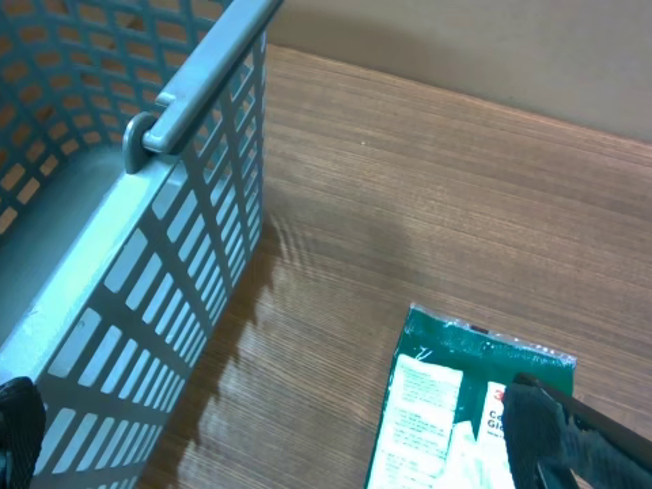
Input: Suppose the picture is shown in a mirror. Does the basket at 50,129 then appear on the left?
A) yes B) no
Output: B
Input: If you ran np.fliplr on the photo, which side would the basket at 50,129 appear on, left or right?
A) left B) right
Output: B
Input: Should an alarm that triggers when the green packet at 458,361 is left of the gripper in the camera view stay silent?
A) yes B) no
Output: A
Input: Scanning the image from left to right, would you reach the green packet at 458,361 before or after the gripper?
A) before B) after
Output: B
